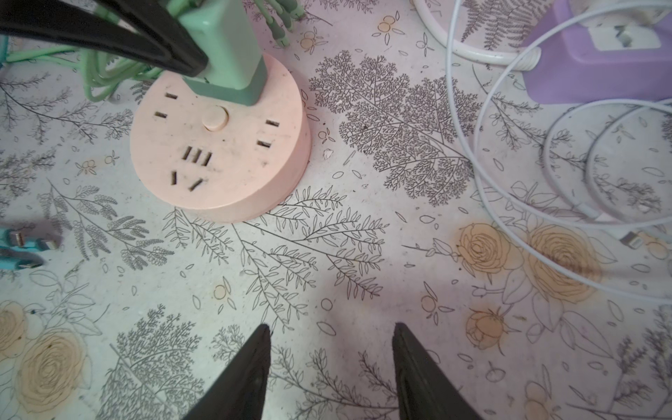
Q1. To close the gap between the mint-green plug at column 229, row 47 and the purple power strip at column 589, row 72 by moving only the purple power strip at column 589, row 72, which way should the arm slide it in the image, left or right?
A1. left

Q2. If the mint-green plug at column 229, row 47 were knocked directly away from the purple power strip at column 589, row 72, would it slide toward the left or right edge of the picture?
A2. left

